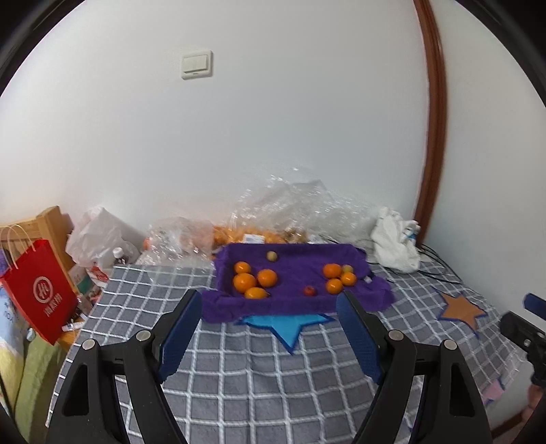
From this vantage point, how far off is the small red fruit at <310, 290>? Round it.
The small red fruit at <310, 290> appears at a camera distance of 39 centimetres.
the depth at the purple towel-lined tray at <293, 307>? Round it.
Seen from the camera, the purple towel-lined tray at <293, 307> lies at a depth of 35 centimetres.
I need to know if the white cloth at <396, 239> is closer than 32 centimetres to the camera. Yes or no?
No
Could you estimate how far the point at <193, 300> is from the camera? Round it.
The range from the camera to the point at <193, 300> is 10 centimetres.
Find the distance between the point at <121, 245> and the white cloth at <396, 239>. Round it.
The Euclidean distance from the point at <121, 245> to the white cloth at <396, 239> measures 79 centimetres.
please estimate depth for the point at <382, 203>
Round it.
The distance from the camera to the point at <382, 203> is 67 centimetres.
